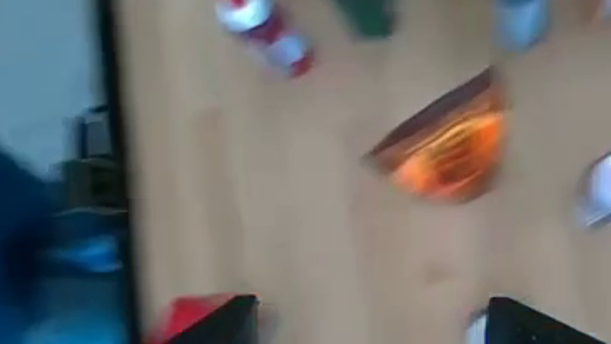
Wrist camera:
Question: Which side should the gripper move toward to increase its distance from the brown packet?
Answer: left

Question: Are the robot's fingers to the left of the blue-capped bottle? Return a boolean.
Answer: true

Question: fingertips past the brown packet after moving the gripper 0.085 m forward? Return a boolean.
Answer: false

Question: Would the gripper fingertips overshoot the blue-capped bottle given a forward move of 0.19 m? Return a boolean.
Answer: false

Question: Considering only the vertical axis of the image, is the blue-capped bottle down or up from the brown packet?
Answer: up

